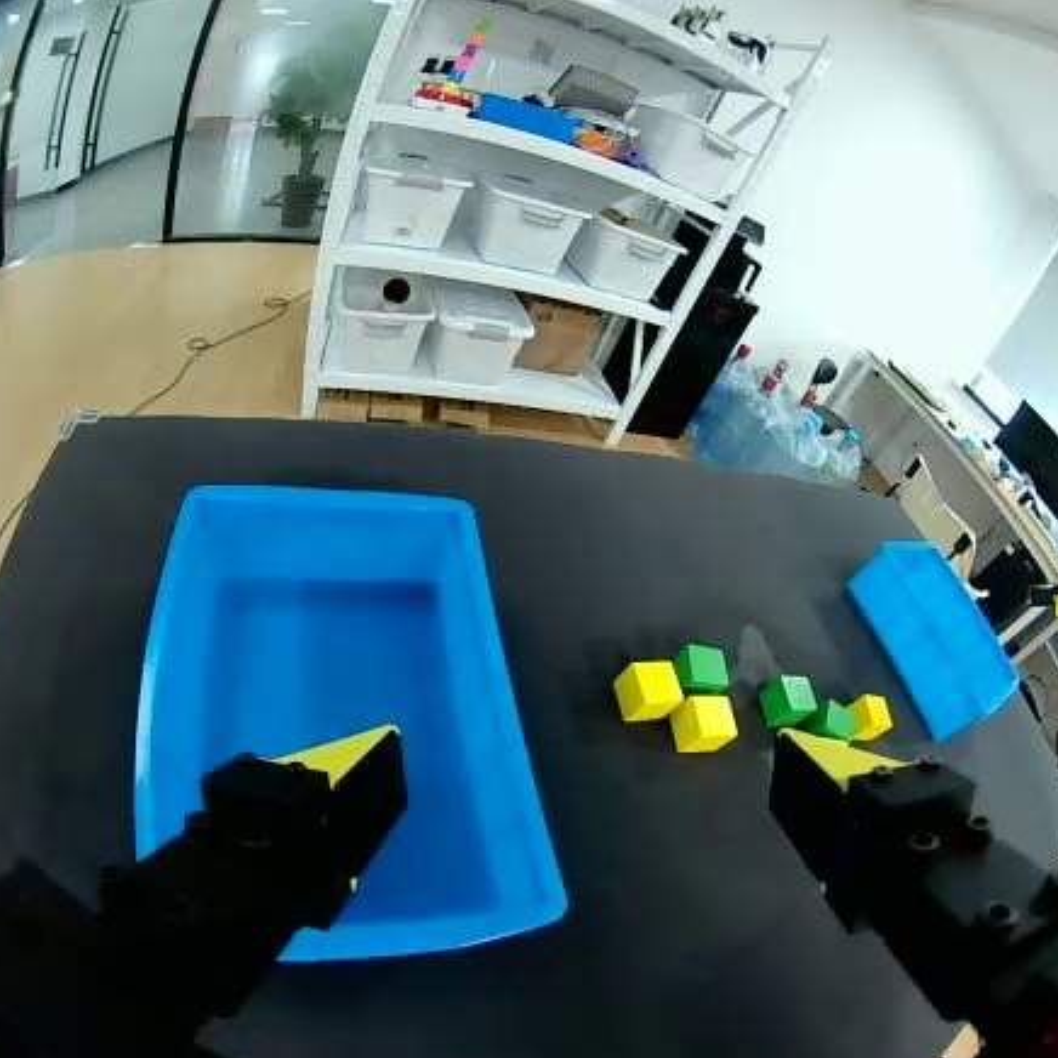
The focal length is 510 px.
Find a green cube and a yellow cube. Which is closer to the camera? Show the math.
Green cube: at (787, 697), depth ≈ 35.1 cm
Yellow cube: at (646, 690), depth ≈ 31.2 cm
Depths: 31.2 < 35.1
Answer: yellow cube
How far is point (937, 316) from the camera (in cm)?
234.8
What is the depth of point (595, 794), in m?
0.280
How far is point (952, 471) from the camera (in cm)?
229.5
